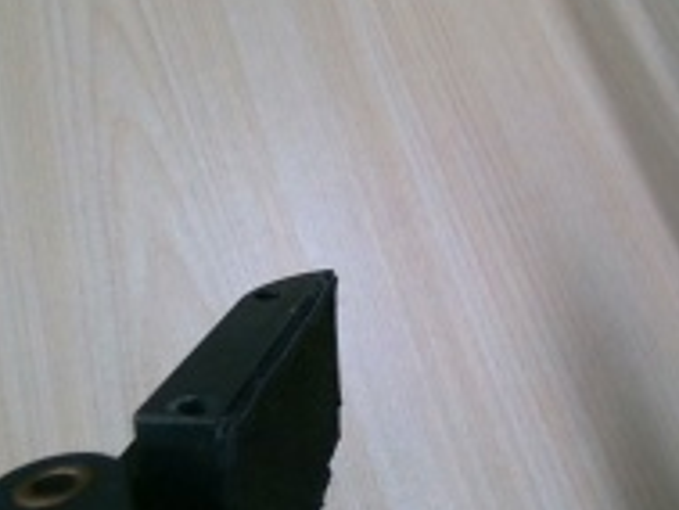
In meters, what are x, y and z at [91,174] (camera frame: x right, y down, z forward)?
(-0.067, -0.022, 0.235)

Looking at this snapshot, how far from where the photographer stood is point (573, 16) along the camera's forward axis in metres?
0.19

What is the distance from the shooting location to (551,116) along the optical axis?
18.8cm

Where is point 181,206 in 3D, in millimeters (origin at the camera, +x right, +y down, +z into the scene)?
(-40, -13, 221)

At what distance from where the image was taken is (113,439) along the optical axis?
207mm

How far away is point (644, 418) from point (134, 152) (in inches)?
6.07

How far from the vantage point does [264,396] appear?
7.7cm

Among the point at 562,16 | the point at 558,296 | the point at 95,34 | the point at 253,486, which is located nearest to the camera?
the point at 253,486

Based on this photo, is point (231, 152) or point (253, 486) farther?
point (231, 152)

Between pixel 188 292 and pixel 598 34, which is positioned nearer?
pixel 598 34

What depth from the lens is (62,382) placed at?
0.714ft

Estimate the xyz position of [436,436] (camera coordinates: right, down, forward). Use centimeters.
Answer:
(2.2, 4.1, 17.6)

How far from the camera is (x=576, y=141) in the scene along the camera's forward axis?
18.3 centimetres

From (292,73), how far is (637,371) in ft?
0.40

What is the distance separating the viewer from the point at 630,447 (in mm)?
159

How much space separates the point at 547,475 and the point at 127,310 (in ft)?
0.38

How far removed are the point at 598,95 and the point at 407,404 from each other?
0.09 metres

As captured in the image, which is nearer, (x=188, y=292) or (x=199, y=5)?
(x=188, y=292)

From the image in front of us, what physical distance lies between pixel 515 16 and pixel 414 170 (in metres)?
0.05

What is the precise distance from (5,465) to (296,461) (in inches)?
6.14

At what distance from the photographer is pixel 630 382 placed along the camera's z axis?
0.16 metres

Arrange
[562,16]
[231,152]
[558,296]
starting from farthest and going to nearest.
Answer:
1. [231,152]
2. [562,16]
3. [558,296]

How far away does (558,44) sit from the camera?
0.632ft
